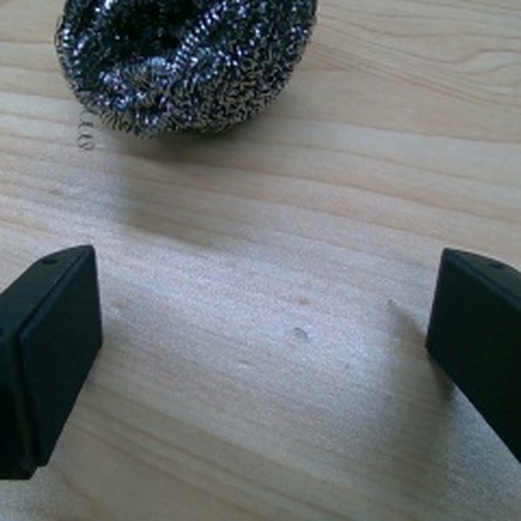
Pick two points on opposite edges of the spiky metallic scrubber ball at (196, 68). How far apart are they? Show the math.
Physical size ~ 4.8 cm
Edges: (64, 68), (291, 68)
Size in pixels = 291 - 64 = 227 px
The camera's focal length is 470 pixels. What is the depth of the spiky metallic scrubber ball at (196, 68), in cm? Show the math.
Distance = focal length * physical size / size in pixels = 470 * 4.8 / 227 = 9.9 cm
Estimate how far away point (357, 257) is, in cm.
11.6
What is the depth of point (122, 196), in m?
0.123
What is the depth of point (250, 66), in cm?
9.5
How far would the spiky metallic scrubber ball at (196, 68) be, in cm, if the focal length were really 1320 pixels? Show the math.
Distance = focal length * physical size / size in pixels = 1320 * 4.8 / 227 = 27.9 cm
